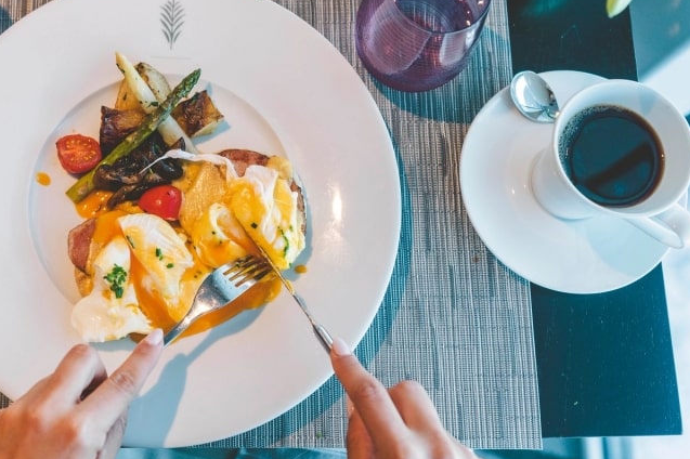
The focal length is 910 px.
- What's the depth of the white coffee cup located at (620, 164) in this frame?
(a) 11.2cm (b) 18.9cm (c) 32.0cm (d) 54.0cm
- d
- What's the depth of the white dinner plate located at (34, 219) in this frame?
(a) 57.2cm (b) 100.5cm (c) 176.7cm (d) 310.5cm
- a
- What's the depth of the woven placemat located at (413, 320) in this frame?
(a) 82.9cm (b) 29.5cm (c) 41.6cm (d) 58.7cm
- d
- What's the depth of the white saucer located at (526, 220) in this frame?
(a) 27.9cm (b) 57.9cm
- b
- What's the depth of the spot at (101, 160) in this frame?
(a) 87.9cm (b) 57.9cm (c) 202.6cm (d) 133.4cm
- b
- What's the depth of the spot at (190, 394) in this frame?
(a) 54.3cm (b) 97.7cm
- a
